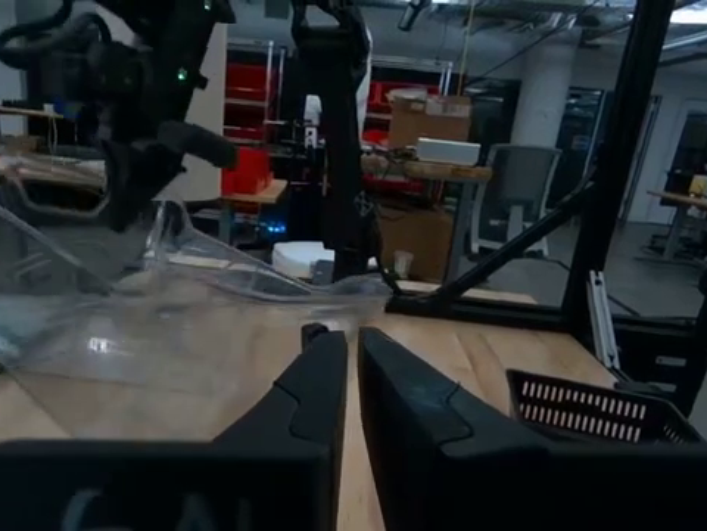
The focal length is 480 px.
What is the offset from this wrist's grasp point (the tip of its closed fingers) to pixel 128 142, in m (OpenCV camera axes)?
(-0.178, -0.117, 0.253)

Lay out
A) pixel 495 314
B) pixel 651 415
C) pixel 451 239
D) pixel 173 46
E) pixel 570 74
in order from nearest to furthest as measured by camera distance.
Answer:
1. pixel 173 46
2. pixel 651 415
3. pixel 495 314
4. pixel 451 239
5. pixel 570 74

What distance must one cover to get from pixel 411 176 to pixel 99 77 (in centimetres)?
203.3

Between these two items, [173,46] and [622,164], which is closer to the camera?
[173,46]

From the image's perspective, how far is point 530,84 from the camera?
4870mm

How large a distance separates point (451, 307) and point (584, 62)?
5.089m

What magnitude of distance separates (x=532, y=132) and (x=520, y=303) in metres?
4.583

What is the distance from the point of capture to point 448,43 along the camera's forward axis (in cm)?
481.1

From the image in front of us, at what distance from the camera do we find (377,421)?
0.087 metres

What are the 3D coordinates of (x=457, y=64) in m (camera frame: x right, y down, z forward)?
(1.022, -2.000, 4.845)

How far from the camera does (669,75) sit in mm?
5039

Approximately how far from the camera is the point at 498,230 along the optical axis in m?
3.121

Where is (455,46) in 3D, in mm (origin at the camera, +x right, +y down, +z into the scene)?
(1003, -2166, 4821)

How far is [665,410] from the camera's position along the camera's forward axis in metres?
0.490

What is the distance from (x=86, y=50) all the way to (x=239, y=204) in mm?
1932

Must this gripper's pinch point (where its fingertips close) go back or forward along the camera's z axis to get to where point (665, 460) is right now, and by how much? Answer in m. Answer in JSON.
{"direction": "back", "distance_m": 0.072}

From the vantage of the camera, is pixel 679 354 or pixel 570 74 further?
pixel 570 74

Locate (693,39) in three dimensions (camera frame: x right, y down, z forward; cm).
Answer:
(330.6, -221.1, 493.2)

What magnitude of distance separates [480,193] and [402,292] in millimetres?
2098

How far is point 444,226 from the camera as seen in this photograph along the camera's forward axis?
2.580 m

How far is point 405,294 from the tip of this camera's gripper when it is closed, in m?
0.713

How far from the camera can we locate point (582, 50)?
491.0cm

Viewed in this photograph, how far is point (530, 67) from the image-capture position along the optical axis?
484.6 centimetres

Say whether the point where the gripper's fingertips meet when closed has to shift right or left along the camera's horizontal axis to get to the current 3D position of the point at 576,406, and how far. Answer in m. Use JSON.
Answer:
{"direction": "right", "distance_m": 0.229}

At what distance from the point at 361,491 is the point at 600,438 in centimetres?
27.5

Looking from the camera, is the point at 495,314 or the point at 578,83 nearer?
the point at 495,314

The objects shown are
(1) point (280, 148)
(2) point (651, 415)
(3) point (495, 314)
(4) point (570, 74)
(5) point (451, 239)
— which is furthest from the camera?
(4) point (570, 74)
